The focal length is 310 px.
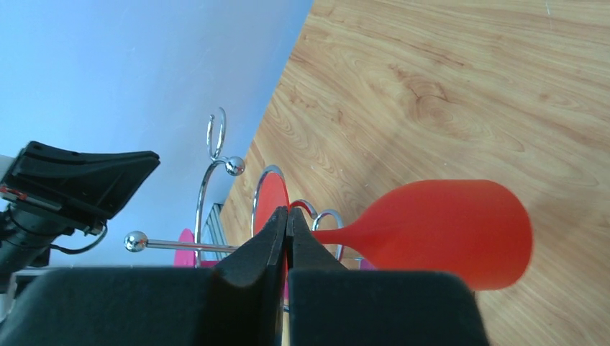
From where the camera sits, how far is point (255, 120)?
862 mm

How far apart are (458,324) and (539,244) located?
31.8 centimetres

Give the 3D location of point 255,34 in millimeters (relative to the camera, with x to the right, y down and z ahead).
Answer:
(-111, -326, 740)

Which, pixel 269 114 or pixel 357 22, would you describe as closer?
pixel 357 22

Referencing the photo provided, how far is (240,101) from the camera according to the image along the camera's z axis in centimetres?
81.7

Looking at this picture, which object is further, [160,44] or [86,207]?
[160,44]

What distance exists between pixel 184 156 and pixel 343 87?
1.642 ft

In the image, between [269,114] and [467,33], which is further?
[269,114]

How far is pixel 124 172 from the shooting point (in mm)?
342

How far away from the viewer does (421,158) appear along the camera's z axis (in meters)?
0.39

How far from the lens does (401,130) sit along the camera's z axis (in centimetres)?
42.6

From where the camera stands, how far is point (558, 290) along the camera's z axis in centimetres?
25.7

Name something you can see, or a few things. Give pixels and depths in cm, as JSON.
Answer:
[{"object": "rack", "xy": [234, 166], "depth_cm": 21.6}]

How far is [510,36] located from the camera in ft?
1.08

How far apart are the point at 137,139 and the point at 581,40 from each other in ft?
2.71

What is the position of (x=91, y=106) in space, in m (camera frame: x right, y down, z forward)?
(-0.473, -0.145, 0.689)

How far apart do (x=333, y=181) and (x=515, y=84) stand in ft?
0.94

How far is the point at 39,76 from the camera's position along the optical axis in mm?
625
